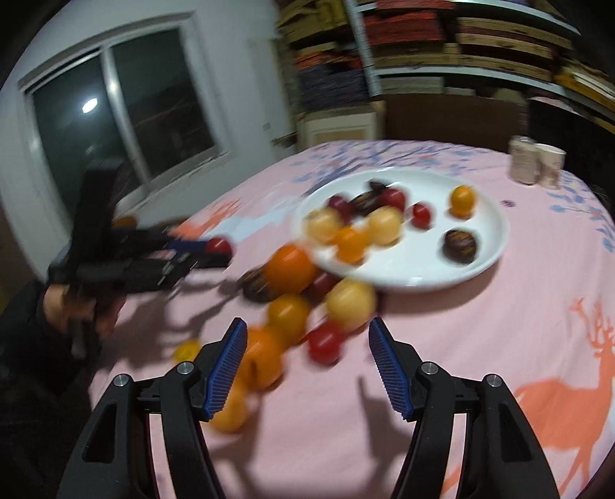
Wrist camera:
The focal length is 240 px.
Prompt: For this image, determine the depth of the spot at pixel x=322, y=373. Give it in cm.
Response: It's roughly 16.3 cm from the lens.

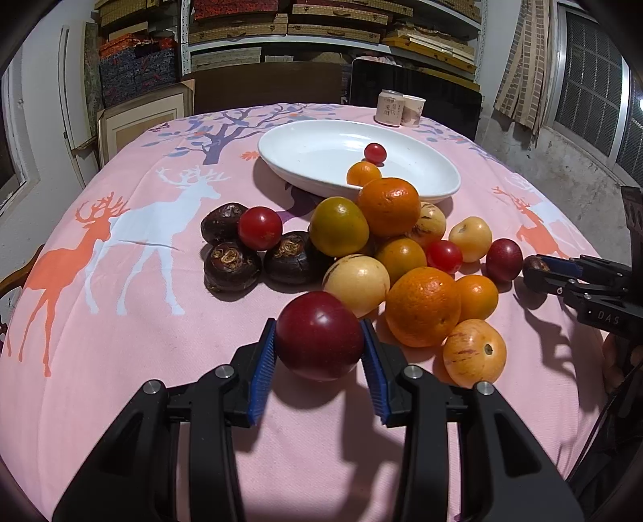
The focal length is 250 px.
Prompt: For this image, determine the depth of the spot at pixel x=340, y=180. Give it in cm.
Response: It's roughly 26.7 cm from the lens.

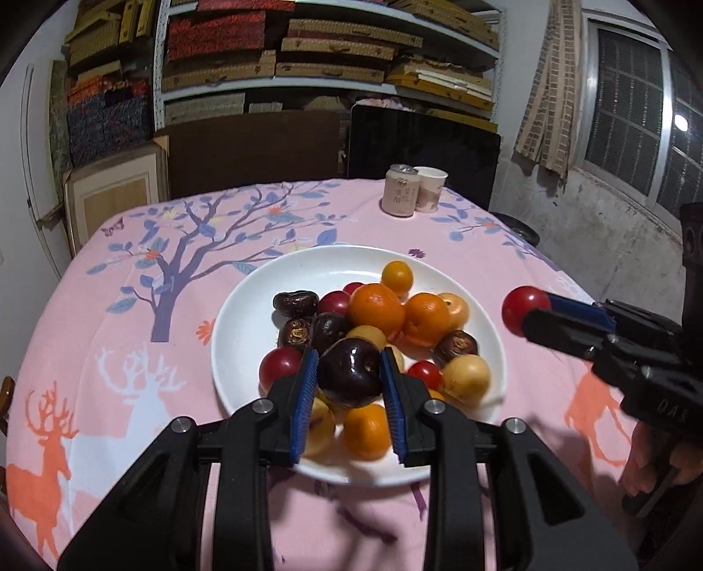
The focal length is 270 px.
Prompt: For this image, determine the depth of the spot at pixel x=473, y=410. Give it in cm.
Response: It's roughly 18.5 cm from the lens.

